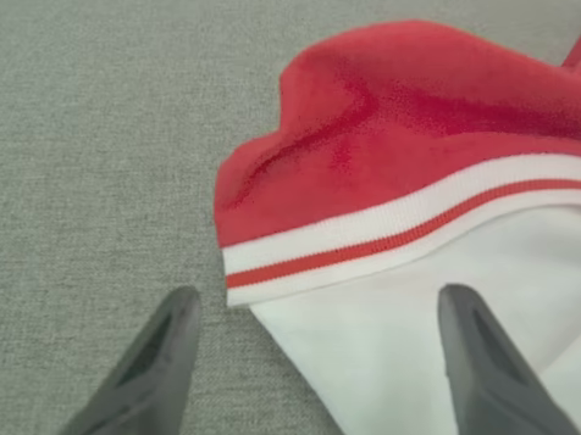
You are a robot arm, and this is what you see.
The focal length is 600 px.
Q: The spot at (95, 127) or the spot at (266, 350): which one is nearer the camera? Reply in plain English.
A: In the comparison between the spot at (95, 127) and the spot at (266, 350), the closer to the camera is the spot at (266, 350).
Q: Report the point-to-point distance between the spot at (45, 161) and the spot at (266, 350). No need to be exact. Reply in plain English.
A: The estimated distance from the spot at (266, 350) to the spot at (45, 161) is 12 cm.
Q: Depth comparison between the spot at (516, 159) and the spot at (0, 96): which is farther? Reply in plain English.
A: Ranking the spot at (516, 159) and the spot at (0, 96) by depth, the farther comes out as the spot at (0, 96).
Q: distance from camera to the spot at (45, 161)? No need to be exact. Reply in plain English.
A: Along the camera's viewing axis, the spot at (45, 161) is 22 cm out.
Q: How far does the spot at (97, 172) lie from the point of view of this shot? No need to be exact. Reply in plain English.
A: From the lens, the spot at (97, 172) is about 22 cm away.
